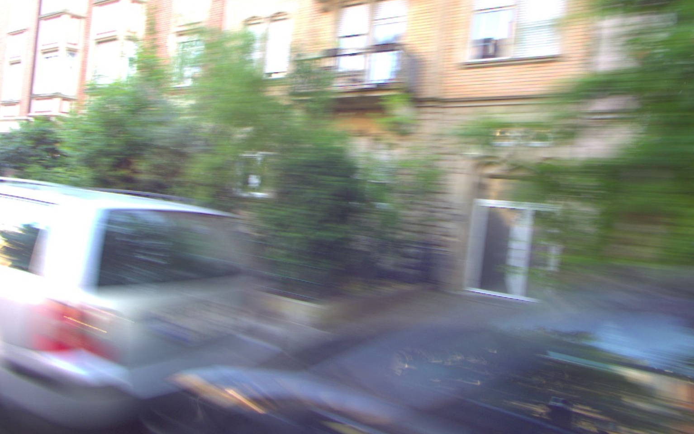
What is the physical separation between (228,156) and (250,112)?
2.55ft

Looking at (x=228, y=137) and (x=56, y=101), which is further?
(x=56, y=101)

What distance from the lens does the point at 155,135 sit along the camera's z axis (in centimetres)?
736

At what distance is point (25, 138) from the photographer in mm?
10441

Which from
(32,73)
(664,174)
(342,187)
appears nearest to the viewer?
(664,174)

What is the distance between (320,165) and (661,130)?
11.8 feet

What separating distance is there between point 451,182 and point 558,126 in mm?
7365

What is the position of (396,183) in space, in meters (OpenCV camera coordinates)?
(1.08, -0.70, 9.94)

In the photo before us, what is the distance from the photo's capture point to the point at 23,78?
21705 mm

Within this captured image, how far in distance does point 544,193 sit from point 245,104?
3.73 meters

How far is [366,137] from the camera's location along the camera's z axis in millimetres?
12545

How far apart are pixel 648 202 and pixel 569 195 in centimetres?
67

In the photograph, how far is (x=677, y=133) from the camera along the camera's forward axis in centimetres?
372

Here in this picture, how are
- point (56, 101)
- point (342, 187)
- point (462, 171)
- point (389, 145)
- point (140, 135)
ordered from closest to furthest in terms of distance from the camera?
1. point (342, 187)
2. point (140, 135)
3. point (389, 145)
4. point (462, 171)
5. point (56, 101)

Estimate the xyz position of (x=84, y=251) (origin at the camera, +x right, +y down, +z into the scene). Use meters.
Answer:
(-1.36, 0.17, 2.25)

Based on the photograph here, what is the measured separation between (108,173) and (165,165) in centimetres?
116

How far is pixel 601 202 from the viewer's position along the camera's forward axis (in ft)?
14.7

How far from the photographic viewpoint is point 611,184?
4.41 m

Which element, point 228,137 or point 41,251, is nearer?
point 41,251

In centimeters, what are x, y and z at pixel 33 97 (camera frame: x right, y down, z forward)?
(-1440, -525, 2000)

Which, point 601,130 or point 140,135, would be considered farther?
point 140,135

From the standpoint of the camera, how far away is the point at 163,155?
7.45 meters

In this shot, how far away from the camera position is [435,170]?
11371 mm
